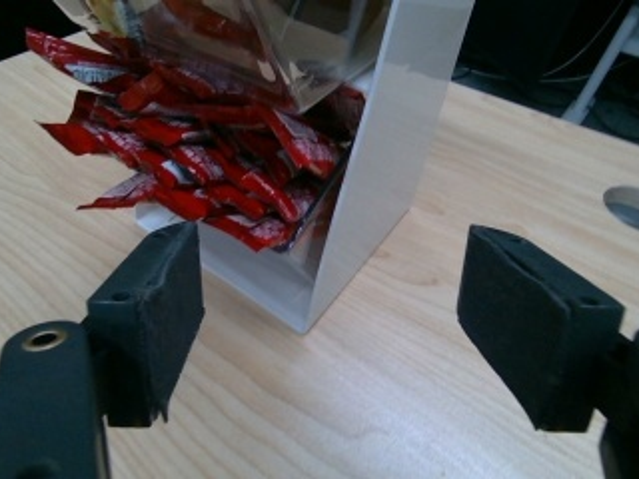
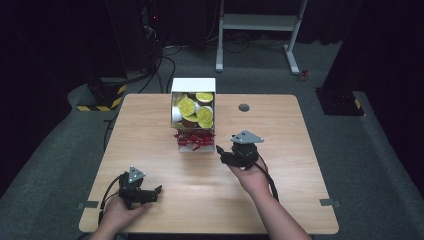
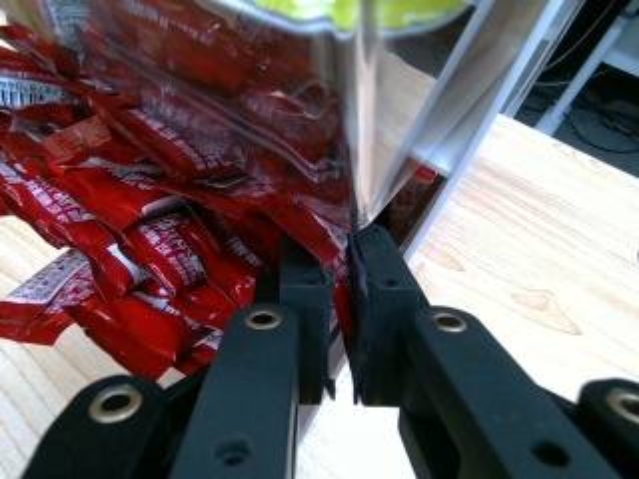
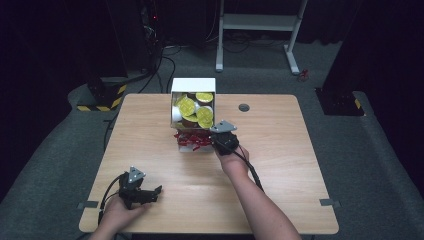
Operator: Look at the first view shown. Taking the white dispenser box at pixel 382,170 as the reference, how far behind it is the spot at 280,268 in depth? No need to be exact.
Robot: 2 inches
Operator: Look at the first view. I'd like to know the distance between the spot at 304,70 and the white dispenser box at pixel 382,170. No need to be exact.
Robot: 3 inches
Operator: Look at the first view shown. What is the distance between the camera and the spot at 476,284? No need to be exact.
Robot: 4 inches
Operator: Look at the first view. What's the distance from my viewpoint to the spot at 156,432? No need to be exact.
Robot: 8 inches
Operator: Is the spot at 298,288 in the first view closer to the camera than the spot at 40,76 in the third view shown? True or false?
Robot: false
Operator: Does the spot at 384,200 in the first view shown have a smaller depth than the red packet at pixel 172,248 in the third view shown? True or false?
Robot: false
